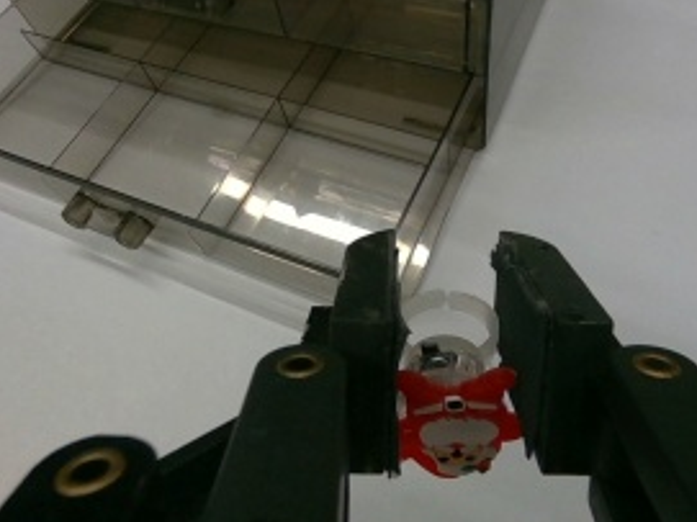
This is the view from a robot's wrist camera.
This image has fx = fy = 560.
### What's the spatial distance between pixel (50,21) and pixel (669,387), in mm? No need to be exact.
316 mm.

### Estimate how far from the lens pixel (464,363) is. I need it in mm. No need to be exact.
79 mm.

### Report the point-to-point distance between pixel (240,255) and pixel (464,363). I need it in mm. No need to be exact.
128 mm.

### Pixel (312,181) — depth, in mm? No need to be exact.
225 mm.

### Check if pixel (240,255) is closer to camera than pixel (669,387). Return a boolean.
False

